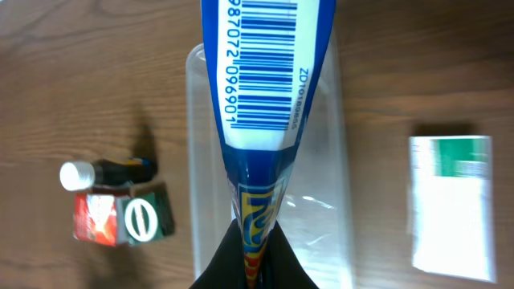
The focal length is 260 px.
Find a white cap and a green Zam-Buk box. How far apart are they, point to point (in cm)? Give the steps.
White cap: at (77, 171), depth ≈ 28.1 cm
Green Zam-Buk box: at (148, 223), depth ≈ 34.6 cm
Gap across the image ≈ 9.2 cm
Depth gap = 34.6 - 28.1 = 6.5 cm
Total distance = √(gap across the image² + depth gap²) = √(9.2² + 6.5²) = 11.3 cm
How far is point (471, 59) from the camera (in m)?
0.242
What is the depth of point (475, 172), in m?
0.218
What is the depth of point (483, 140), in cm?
23.7
